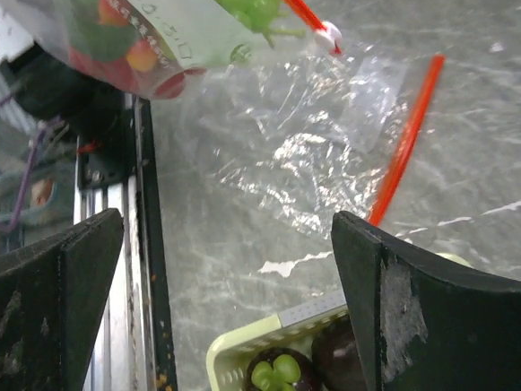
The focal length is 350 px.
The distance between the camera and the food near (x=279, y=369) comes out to 10.7 in.
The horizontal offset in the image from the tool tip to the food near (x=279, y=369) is 1.3 in to the right.
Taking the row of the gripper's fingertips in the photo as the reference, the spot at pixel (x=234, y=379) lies below it.
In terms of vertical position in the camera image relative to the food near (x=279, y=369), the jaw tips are further up.
